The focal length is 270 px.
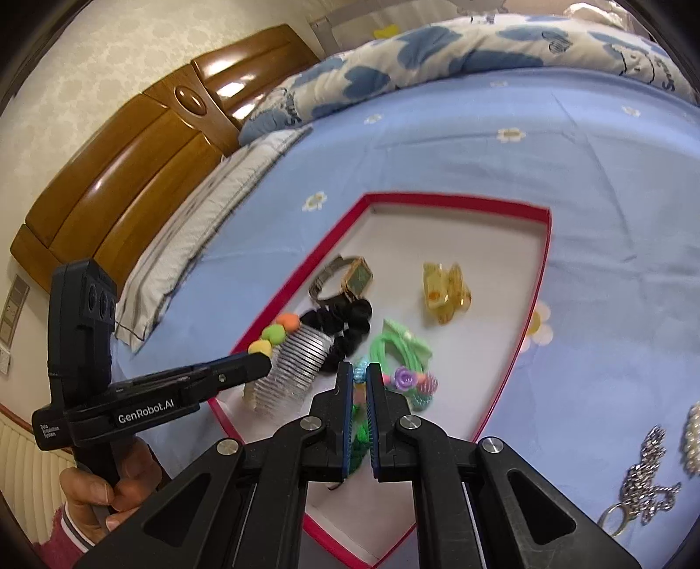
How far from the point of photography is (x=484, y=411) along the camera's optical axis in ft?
0.46

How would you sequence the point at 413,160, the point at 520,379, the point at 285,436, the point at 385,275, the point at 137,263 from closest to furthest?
the point at 285,436
the point at 520,379
the point at 385,275
the point at 413,160
the point at 137,263

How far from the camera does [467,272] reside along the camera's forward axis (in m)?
0.21

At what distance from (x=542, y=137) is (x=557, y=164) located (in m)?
0.08

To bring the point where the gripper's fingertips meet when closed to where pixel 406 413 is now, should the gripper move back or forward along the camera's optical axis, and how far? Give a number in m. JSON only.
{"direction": "back", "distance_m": 0.039}

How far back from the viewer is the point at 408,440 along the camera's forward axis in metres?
0.07

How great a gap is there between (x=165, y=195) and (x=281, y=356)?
35.84 inches

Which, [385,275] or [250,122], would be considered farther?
[250,122]

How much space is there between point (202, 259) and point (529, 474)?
0.60 meters

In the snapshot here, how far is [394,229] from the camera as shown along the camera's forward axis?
279 millimetres

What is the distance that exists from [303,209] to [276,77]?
1.18 metres

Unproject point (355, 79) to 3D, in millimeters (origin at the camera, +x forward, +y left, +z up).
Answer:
(599, 1, 657)

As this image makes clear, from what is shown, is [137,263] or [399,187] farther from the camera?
[137,263]

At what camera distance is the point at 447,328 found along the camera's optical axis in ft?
0.62

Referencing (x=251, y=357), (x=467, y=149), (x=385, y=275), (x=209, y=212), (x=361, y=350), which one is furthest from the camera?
(x=209, y=212)

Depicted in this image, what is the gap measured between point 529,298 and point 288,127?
2.930 ft

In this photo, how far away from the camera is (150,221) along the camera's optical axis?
0.70 meters

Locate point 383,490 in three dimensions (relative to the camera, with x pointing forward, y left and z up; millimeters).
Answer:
(137, -17, -118)

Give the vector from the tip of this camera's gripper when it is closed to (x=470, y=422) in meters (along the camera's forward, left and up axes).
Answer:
(0.013, -0.069, -0.038)

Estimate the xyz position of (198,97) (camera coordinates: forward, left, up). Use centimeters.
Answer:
(72.3, 64.2, 83.0)

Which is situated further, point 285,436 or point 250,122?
point 250,122

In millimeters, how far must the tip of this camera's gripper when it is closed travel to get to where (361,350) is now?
80

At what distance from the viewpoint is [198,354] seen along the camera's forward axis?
12.02 inches

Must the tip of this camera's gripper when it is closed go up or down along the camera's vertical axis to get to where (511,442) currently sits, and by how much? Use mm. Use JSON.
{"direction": "down", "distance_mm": 47}

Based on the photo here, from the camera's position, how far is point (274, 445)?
0.07m

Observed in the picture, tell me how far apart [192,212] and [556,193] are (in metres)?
0.71

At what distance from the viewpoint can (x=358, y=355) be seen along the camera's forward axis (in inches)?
8.15
